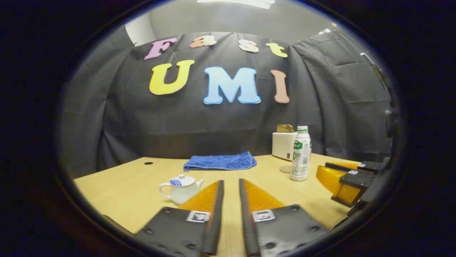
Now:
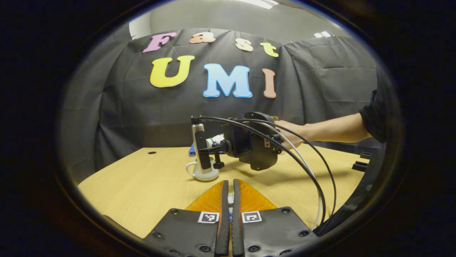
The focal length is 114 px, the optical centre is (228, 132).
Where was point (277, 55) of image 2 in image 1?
[286, 55]
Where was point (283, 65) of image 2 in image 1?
[293, 66]
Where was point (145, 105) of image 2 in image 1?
[144, 113]
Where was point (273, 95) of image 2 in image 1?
[286, 99]
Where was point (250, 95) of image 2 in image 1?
[258, 100]
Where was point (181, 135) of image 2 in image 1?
[181, 146]
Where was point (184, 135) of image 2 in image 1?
[184, 146]
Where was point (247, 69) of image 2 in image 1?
[253, 71]
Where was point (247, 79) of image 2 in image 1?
[254, 82]
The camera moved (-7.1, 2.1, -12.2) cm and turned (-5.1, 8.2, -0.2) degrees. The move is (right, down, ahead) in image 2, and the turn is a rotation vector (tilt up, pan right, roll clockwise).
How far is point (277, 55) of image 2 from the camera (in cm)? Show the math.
In image 1: (286, 55)
Lens distortion: too large to triangulate
Depth by eye ≈ 90.4 cm
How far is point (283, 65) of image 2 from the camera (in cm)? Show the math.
In image 1: (293, 66)
Lens distortion: too large to triangulate
Depth by eye ≈ 90.6 cm
